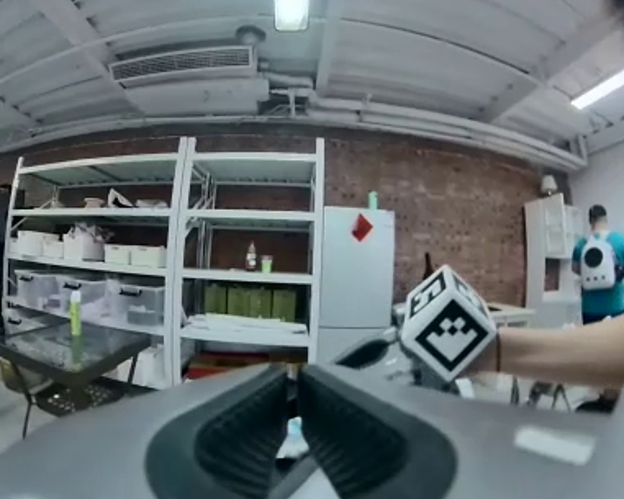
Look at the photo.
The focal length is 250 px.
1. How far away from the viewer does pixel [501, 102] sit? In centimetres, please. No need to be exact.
212
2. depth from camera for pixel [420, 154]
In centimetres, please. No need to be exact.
255
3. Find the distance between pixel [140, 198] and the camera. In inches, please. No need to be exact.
88
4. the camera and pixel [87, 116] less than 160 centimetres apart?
no
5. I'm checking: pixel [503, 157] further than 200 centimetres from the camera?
yes
